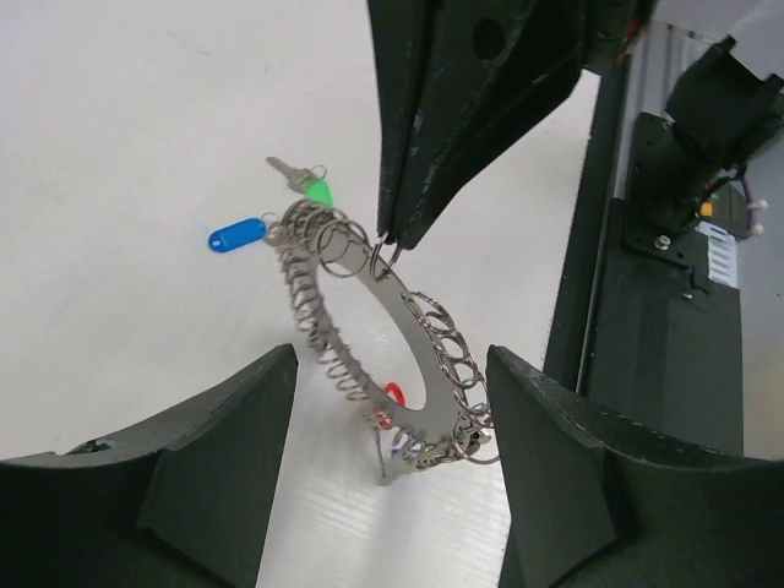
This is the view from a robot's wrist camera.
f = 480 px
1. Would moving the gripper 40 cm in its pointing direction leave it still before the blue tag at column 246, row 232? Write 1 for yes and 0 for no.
0
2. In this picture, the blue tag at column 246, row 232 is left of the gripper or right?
In the photo, the blue tag at column 246, row 232 is found to the left of the gripper.
